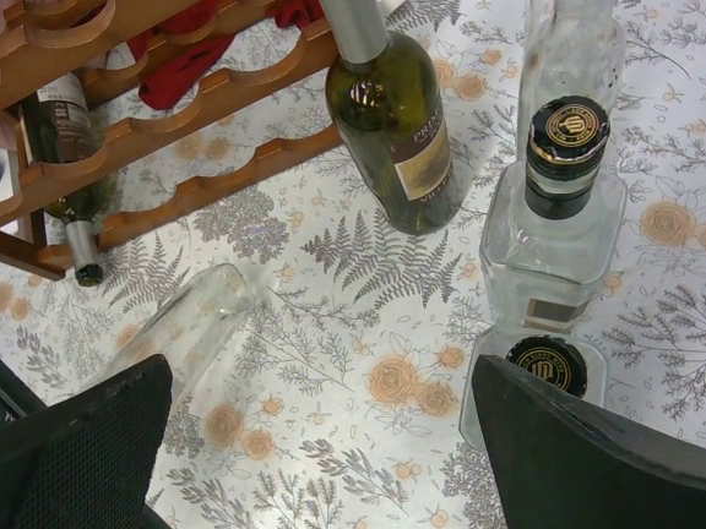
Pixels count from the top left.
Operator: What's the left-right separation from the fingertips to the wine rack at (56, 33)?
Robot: Just about 18.5 cm left.
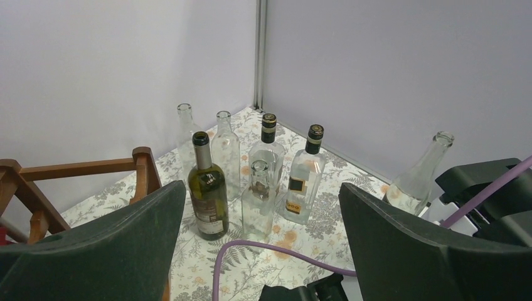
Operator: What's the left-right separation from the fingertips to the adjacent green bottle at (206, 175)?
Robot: Just about 11.3 cm left.
